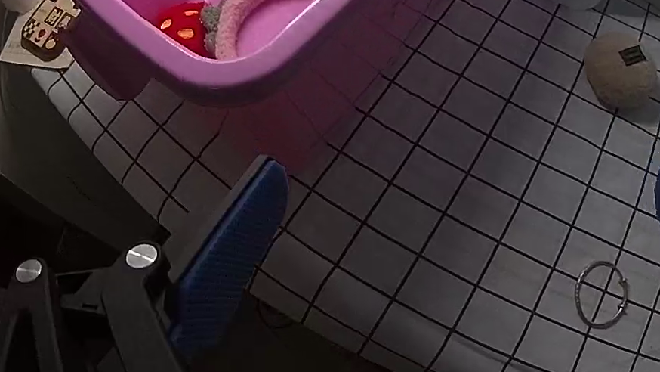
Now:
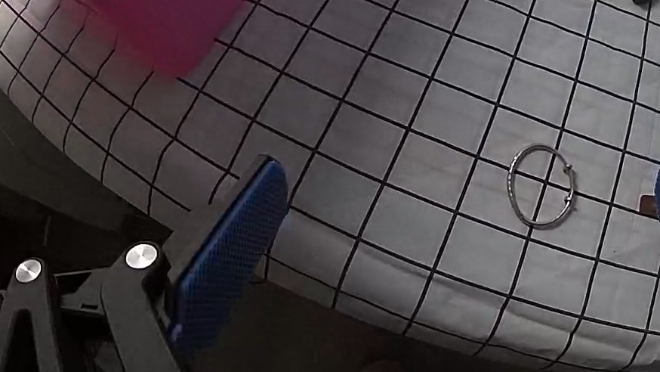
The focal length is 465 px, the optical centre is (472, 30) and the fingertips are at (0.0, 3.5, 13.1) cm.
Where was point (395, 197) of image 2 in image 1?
[485, 298]
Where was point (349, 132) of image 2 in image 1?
[449, 241]
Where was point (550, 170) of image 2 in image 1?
[608, 282]
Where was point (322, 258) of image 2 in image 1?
[419, 343]
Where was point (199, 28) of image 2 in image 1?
[309, 129]
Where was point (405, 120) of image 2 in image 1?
[496, 234]
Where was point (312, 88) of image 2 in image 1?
[417, 200]
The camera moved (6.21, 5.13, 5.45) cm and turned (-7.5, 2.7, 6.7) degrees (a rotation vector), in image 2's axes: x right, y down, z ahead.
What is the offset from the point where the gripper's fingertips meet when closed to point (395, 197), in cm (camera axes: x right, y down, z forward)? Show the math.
Same point in image 1: (485, 298)
Lens distortion: too large to triangulate
Depth by eye: about 26.7 cm
Right of the camera: about -4.7 cm
Down from the camera: about 10.2 cm
From the fingertips = (right, down, depth) - fingertips = (-4.7, 10.2, 26.7) - (0.0, 3.5, 13.1) = (-4.7, 6.7, 13.6) cm
Between the fingers? no
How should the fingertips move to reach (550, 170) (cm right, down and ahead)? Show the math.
Same point in image 1: (608, 282)
Lens distortion: too large to triangulate
Depth by eye: about 29.0 cm
Right of the camera: about 5.1 cm
Down from the camera: about 9.1 cm
From the fingertips = (right, down, depth) - fingertips = (5.1, 9.1, 29.0) - (0.0, 3.5, 13.1) = (5.1, 5.6, 15.9) cm
Between the fingers? no
